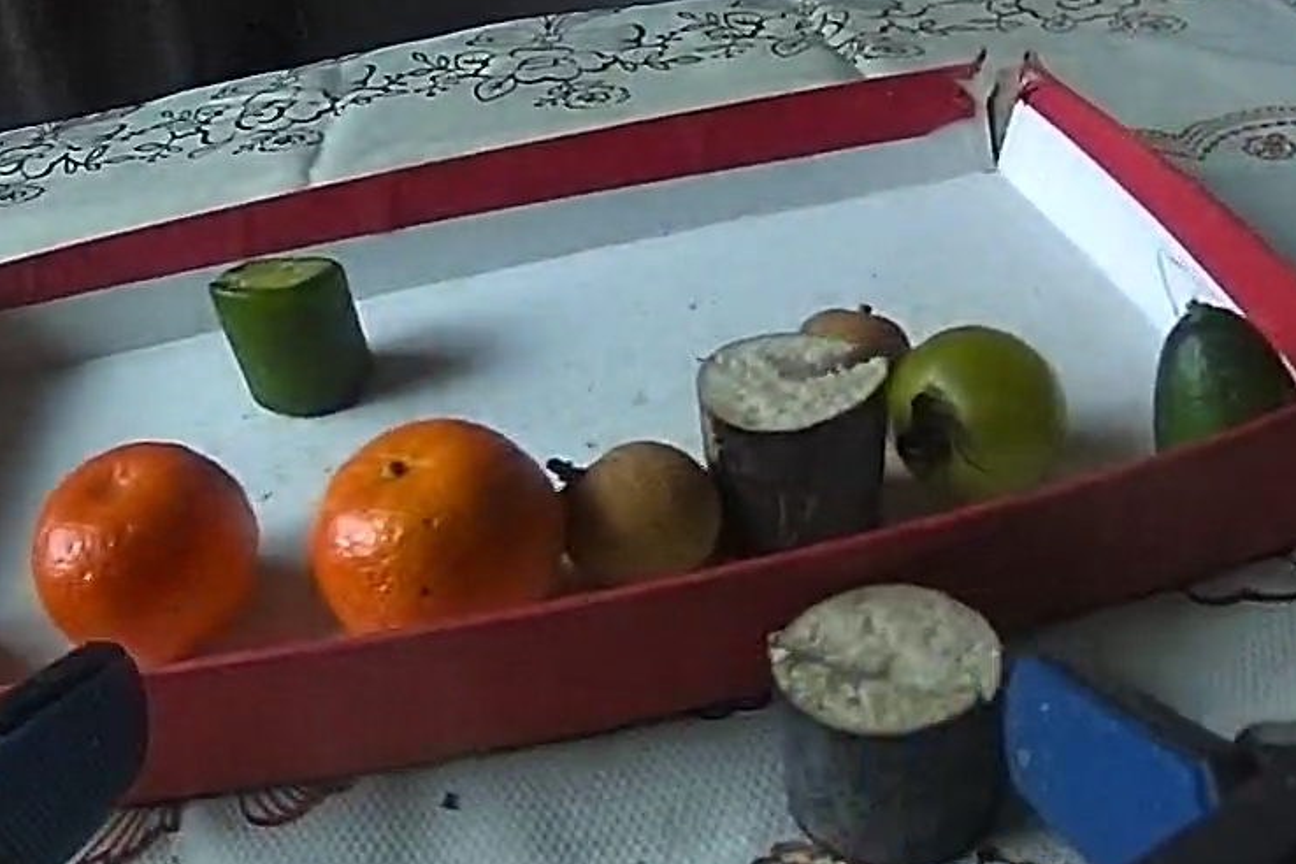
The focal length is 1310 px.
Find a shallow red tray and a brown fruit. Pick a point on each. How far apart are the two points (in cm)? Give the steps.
Shallow red tray: at (548, 685), depth: about 19.9 cm
Brown fruit: at (640, 513), depth: about 22.7 cm
Offset in the image plane: about 2.8 cm
Depth offset = 22.7 - 19.9 = 2.8 cm
Distance = sqrt(offset in the image plane^2 + depth offset^2) = sqrt(2.8^2 + 2.8^2) = 4.0 cm
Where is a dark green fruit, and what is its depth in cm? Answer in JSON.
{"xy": [1219, 378], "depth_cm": 21.6}
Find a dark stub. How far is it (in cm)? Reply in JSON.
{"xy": [794, 443], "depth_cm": 22.5}
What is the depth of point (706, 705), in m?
0.206
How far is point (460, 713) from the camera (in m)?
0.201
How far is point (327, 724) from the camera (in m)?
0.199
